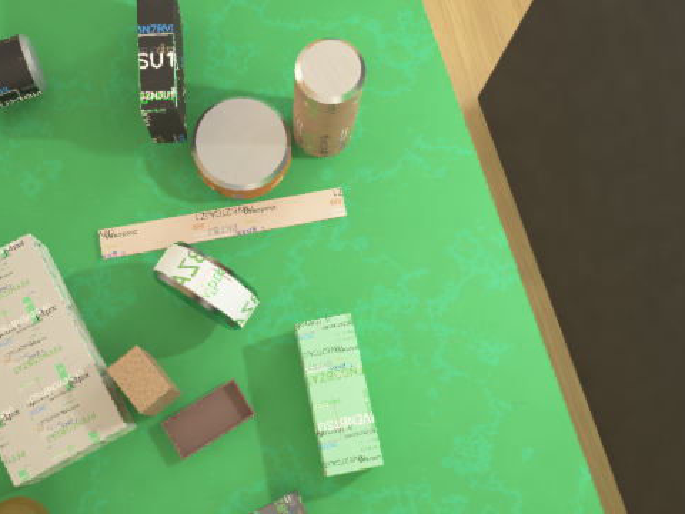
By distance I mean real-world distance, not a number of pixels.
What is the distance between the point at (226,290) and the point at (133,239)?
128 millimeters.

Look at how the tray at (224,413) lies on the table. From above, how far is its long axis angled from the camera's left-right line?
33 deg.

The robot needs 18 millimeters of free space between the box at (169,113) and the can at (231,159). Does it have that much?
No.

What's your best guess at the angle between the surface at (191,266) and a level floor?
15 deg.

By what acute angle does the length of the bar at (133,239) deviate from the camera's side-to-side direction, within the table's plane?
11 deg.

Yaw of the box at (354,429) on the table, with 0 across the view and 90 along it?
78 deg.

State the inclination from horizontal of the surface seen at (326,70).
0 deg.

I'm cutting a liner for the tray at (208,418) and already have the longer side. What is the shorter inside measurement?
32 millimeters.

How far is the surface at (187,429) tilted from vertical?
90 deg.

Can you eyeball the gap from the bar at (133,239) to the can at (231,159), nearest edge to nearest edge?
4 millimeters.

